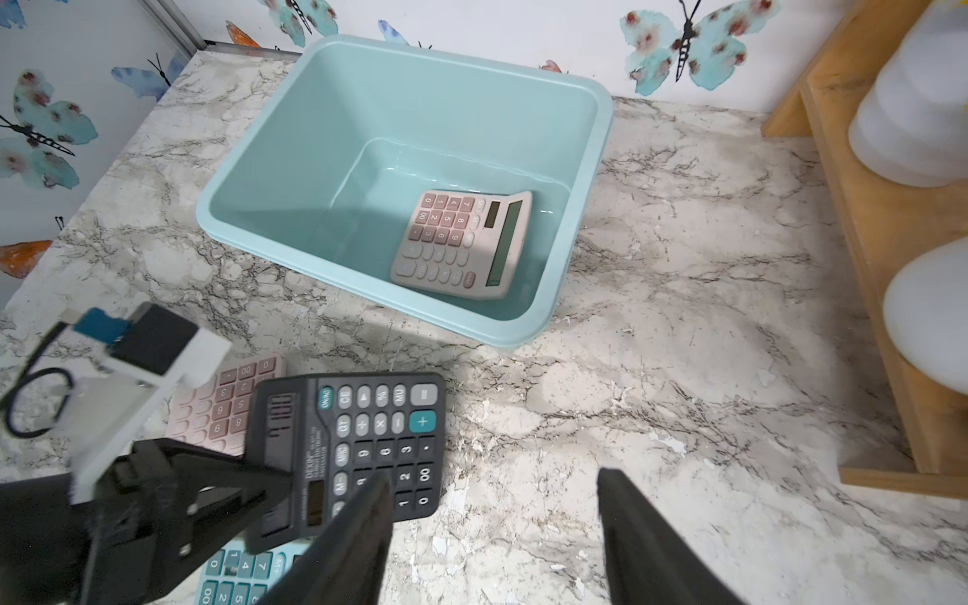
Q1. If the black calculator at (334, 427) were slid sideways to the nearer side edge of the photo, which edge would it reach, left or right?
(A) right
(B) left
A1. (B)

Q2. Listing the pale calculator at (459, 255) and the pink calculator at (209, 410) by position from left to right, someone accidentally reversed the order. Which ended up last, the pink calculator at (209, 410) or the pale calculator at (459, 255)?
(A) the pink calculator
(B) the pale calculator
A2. (A)

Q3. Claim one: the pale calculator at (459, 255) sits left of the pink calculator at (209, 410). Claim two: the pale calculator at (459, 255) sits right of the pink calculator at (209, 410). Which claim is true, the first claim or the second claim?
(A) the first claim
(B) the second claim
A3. (B)

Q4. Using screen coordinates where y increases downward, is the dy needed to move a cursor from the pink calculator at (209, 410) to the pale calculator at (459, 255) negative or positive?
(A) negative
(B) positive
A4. (A)

